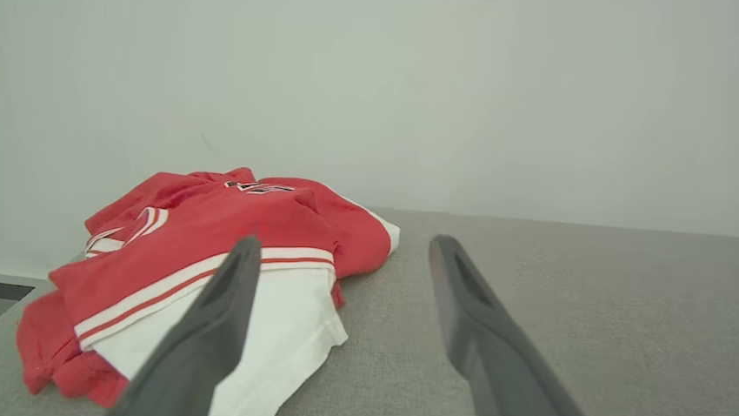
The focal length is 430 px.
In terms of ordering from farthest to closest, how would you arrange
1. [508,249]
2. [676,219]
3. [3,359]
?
[676,219]
[508,249]
[3,359]

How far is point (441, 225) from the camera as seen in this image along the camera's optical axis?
0.46 meters

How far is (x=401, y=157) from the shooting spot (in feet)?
2.15

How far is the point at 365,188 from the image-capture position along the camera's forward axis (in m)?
0.68

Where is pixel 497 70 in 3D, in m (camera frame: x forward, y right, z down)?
(0.609, 0.178, -0.190)

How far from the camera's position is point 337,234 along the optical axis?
33.7cm

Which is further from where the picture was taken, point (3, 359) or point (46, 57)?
point (46, 57)

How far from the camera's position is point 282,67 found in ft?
2.03

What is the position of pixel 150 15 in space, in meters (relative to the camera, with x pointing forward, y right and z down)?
(0.603, -0.317, -0.281)

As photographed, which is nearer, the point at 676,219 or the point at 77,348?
the point at 77,348

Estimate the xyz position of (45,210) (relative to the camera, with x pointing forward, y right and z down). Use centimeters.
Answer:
(72.0, -59.1, 0.2)

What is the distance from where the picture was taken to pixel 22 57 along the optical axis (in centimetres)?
63.0

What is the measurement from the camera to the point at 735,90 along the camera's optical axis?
60.1cm

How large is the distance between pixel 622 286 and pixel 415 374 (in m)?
0.21

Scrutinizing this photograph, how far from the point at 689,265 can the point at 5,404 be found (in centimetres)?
55.6

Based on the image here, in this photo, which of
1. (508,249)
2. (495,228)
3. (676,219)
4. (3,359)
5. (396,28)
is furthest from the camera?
(676,219)

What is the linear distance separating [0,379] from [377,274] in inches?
10.90

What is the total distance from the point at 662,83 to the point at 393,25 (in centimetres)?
37.8

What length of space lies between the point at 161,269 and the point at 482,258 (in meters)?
0.27

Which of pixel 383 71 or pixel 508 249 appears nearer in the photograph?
pixel 508 249

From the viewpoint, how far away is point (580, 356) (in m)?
0.28

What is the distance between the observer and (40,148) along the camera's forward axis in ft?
2.23

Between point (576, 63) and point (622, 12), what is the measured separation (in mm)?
78
